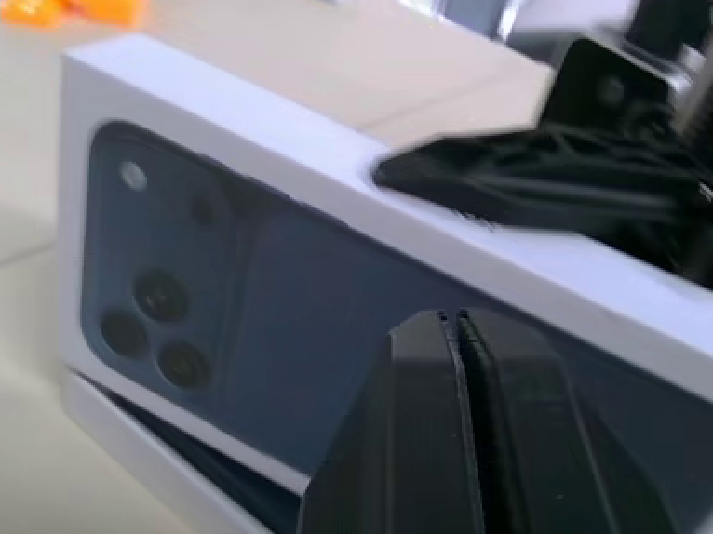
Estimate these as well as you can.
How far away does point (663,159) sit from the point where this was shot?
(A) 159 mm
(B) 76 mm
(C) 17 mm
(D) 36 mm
A
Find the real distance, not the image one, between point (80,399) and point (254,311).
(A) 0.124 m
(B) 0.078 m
B
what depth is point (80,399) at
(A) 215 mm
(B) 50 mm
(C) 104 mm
A
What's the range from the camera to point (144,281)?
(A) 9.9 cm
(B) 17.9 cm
B
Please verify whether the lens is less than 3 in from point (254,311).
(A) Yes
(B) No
B
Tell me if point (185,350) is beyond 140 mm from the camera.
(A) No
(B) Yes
B
